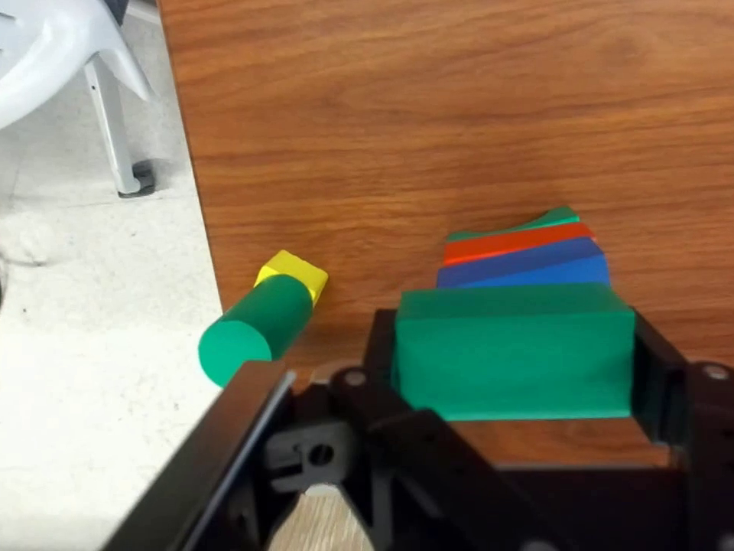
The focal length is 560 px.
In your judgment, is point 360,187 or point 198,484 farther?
point 360,187

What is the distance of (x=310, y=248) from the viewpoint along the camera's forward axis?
31.8cm

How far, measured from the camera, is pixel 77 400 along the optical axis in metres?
1.345

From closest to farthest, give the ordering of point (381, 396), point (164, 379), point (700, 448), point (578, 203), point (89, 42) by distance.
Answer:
1. point (700, 448)
2. point (381, 396)
3. point (578, 203)
4. point (89, 42)
5. point (164, 379)

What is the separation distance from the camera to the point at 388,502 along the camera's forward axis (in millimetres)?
101

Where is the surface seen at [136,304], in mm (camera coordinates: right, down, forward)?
(-490, 63, 1246)

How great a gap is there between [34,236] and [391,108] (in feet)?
3.863

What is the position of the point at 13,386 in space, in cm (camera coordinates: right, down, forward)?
(-80.8, 25.4, 136.4)

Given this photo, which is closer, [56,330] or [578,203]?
[578,203]

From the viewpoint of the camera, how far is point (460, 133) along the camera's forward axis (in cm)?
28.3

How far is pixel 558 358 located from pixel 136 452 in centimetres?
140.5

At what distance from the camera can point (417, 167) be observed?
292 millimetres

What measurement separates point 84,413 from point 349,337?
1.236 meters

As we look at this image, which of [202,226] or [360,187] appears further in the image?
[202,226]

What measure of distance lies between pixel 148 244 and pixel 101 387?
0.372 meters

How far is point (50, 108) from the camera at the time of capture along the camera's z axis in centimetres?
112.6

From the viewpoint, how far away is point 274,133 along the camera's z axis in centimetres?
30.2

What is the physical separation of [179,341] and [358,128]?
107.1 centimetres

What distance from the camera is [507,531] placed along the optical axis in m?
0.070

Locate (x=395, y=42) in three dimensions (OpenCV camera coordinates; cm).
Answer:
(1.4, -11.5, 27.6)

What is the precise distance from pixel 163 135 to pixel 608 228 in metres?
1.008

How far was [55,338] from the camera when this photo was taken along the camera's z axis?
1304 mm

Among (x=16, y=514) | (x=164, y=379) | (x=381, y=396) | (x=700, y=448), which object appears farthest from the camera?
(x=16, y=514)
